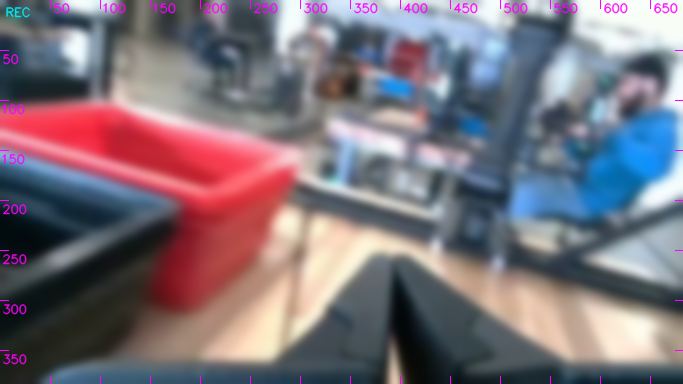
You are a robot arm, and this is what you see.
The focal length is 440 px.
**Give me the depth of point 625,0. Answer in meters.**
3.31 m

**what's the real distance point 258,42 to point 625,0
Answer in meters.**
3.50 m

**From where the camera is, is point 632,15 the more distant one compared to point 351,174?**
yes

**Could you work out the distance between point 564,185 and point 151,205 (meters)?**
2.28 m

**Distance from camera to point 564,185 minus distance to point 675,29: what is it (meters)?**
-1.12 m

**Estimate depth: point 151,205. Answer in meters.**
0.19 m

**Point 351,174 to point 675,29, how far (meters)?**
3.00 m

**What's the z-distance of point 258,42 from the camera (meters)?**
4.89 m

